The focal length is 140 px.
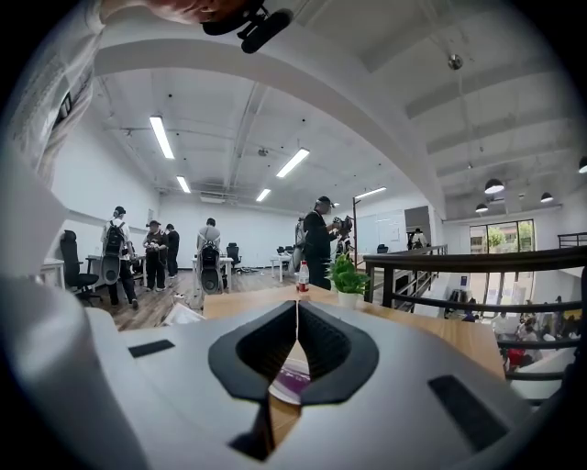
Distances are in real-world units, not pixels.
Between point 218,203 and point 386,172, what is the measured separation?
253.91 inches

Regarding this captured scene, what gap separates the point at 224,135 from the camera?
2445 mm

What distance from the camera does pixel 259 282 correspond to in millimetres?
3676

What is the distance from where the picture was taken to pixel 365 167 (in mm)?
3909

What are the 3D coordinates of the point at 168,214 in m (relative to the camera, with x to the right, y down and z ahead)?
(-5.170, -0.786, 4.349)

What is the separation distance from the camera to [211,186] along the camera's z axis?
4821mm

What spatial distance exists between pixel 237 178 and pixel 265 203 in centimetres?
182.8

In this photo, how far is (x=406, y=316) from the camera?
463 millimetres

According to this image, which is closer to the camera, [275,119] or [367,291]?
[367,291]

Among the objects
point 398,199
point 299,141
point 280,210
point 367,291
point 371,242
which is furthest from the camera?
point 280,210

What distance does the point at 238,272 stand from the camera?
15.784 ft

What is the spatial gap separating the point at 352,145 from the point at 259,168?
287.0 centimetres

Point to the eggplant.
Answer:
(291, 375)

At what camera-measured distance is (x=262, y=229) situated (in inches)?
236.93

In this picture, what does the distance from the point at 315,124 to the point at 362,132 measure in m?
2.01

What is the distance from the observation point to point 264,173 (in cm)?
449.9

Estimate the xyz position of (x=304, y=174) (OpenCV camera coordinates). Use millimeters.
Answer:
(260, -2057, 4607)

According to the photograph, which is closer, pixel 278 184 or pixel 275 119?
pixel 275 119
